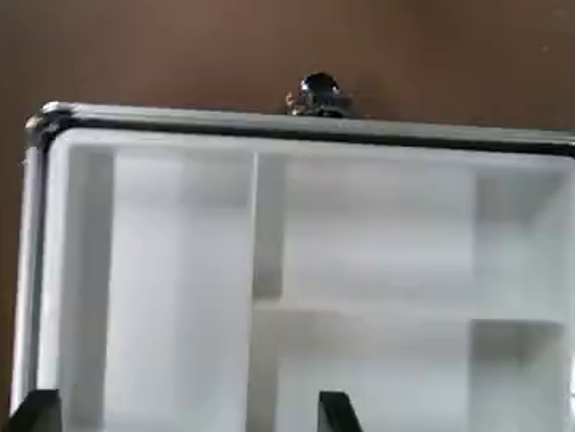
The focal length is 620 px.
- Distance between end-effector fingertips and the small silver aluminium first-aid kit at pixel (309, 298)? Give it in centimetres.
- approx 14.1 cm
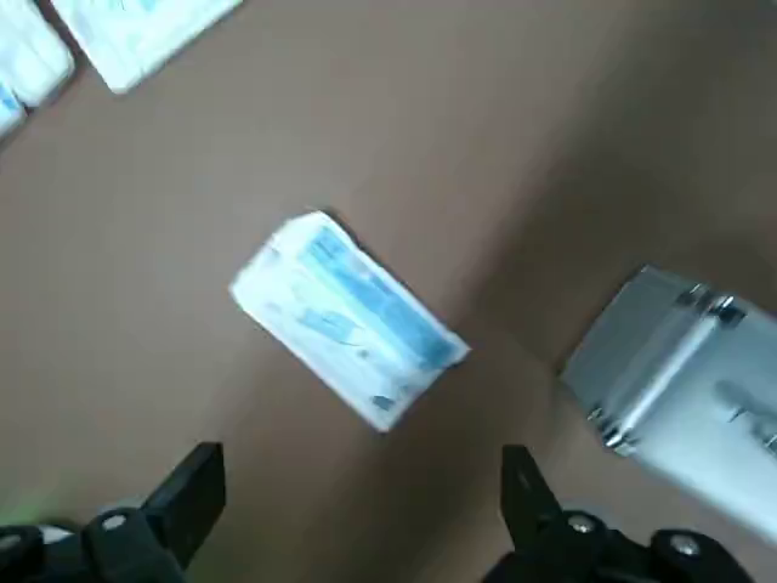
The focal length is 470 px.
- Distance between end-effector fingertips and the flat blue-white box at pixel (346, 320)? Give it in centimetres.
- approx 36.3 cm
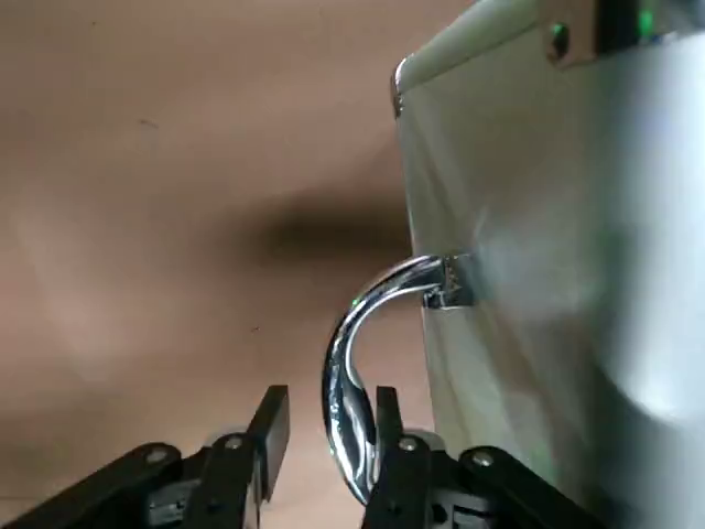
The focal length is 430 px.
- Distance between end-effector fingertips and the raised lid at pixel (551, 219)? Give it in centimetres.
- approx 9.9 cm
